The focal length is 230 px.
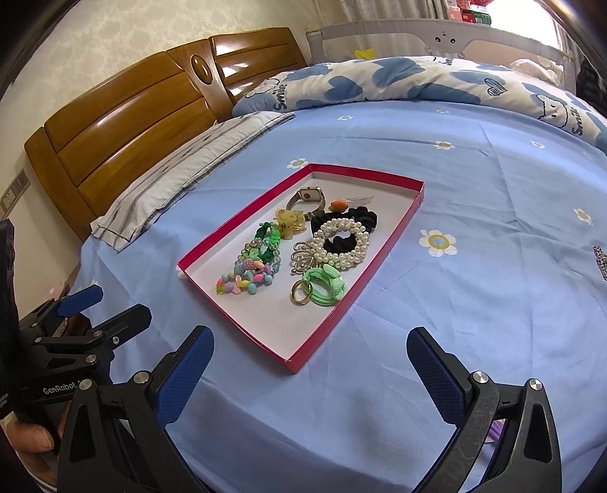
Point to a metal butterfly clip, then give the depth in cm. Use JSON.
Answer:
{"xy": [303, 255], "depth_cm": 25.7}

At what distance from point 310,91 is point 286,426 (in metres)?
1.01

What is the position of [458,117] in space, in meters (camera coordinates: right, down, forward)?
(0.445, -0.427, 0.493)

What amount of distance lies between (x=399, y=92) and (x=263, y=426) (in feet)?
3.22

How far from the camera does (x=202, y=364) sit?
0.302ft

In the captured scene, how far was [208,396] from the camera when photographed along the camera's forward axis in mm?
169

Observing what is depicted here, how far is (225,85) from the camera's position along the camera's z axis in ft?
2.97

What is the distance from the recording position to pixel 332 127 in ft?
1.91

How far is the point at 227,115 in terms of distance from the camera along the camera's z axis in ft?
3.19

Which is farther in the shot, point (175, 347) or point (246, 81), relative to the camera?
point (246, 81)

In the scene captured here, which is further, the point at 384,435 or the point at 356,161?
the point at 356,161

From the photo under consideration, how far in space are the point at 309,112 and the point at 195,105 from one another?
0.55 metres

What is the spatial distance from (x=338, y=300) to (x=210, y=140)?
0.69m

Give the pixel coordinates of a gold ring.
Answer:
(293,297)

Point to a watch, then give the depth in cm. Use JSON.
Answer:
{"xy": [309, 197], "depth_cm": 35.1}

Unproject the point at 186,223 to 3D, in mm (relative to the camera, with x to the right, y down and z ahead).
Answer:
(-243, -74, 414)

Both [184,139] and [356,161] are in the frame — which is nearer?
[356,161]

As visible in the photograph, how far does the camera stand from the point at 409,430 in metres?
0.12

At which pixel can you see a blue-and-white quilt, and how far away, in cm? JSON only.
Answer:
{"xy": [417, 80], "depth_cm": 58.7}

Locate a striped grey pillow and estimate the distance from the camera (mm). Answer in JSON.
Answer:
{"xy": [190, 167], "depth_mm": 558}

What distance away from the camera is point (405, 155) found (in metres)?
0.39

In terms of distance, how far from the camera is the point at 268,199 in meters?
0.36

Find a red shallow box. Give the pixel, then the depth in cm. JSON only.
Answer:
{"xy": [391, 242], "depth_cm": 23.7}
